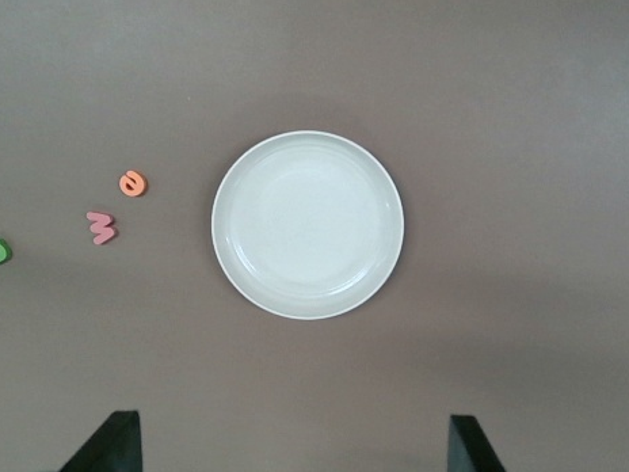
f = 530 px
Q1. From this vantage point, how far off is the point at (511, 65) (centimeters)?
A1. 52.7 centimeters from the camera.

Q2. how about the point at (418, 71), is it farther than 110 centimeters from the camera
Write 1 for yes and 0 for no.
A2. 0

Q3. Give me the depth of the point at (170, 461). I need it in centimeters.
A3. 63.1 centimeters.

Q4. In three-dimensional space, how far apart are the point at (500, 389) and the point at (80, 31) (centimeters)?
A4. The distance is about 59.6 centimeters.

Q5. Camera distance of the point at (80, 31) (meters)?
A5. Its depth is about 0.534 meters.

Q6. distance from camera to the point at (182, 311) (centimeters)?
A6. The camera is 59.2 centimeters from the point at (182, 311).

